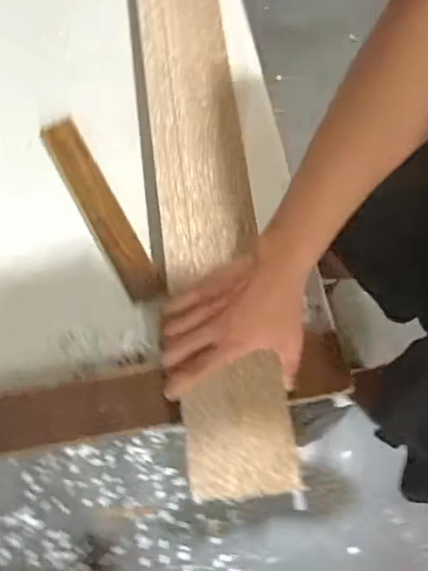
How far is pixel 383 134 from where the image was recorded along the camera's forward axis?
1.464ft

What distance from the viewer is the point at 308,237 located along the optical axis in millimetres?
525

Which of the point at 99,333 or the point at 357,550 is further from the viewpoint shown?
the point at 357,550

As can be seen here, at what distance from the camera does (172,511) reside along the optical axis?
1.354 meters

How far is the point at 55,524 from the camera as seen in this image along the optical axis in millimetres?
1339

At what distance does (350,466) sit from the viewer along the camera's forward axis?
1429 mm

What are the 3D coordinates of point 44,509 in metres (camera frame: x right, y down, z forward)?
(-0.410, 0.529, 1.347)

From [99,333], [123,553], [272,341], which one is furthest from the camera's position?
[123,553]

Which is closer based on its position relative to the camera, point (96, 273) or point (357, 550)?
point (96, 273)

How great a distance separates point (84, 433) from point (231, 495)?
169 millimetres

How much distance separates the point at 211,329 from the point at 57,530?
997 millimetres

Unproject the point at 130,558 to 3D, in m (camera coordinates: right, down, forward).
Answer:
(-0.200, 0.622, 1.324)

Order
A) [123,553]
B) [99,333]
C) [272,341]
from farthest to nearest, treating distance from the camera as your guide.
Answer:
[123,553] > [99,333] > [272,341]

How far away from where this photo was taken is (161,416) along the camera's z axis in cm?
61.6

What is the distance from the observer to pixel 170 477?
1.373 metres

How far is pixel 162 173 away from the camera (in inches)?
25.97

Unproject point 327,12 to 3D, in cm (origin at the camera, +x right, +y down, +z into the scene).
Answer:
(34.9, -86.0, 175.7)

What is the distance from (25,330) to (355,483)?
3.415 feet

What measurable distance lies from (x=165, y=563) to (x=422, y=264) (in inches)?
38.00

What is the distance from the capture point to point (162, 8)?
72.6cm

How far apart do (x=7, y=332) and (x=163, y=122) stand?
314 millimetres

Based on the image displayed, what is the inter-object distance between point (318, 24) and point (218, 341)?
1488 mm
